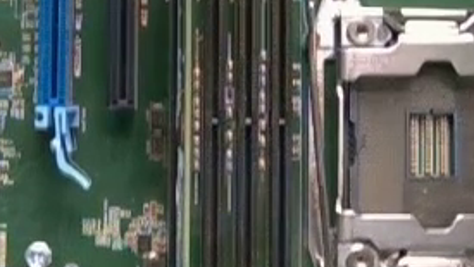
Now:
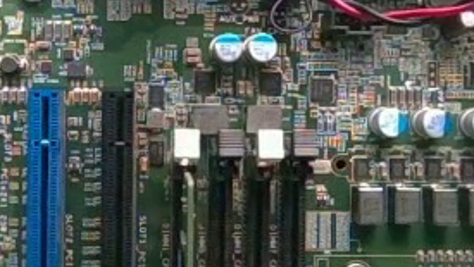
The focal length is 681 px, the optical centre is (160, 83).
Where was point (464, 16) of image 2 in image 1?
out of view
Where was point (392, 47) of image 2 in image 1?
out of view
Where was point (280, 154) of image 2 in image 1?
out of view
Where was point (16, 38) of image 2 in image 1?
out of view
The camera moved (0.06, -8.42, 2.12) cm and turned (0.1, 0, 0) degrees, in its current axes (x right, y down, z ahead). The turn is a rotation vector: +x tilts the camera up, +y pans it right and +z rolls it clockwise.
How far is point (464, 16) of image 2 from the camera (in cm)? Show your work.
In image 1: out of view, so can't triangulate
Depth by eye: about 18.6 cm
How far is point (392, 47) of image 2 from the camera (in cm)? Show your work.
In image 1: out of view, so can't triangulate
Depth by eye: about 19.7 cm
